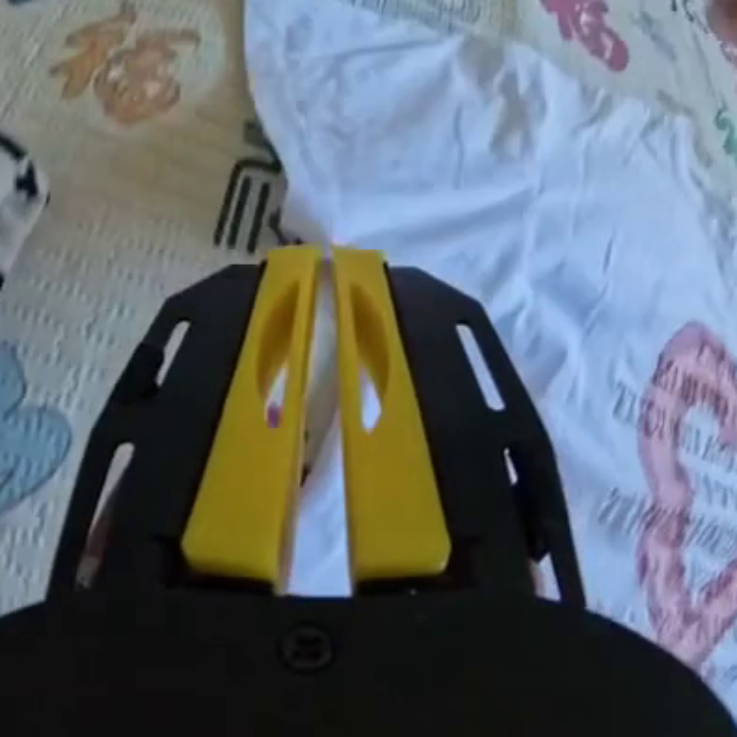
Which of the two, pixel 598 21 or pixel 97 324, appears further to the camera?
pixel 598 21

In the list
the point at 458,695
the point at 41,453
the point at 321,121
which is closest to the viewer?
the point at 458,695

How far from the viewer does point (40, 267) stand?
20.3cm

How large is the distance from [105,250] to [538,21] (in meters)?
0.40

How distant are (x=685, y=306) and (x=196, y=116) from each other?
0.40 m

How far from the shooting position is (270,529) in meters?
0.07

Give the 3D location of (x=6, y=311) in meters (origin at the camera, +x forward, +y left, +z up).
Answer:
(0.196, 0.159, 0.017)

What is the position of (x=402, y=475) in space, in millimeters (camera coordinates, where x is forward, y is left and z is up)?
(78, -5, -16)

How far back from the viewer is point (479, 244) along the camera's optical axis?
1.008 ft

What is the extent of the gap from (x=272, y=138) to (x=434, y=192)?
0.10 metres

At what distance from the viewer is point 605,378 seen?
1.117ft

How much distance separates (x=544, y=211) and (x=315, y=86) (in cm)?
17.6

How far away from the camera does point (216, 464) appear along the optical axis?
0.252 feet

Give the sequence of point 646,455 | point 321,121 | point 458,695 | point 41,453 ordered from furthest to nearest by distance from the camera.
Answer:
point 646,455, point 321,121, point 41,453, point 458,695

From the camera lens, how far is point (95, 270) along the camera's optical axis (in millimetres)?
213

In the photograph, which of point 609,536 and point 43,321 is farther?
point 609,536

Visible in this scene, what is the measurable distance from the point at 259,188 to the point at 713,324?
1.325 feet

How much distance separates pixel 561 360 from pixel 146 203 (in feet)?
0.85

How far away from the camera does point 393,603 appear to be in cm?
5.9

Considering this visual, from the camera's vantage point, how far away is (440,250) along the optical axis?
11.57 inches

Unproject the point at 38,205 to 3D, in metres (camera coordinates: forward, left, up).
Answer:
(0.172, 0.130, 0.058)

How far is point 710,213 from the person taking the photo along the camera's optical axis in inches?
17.43
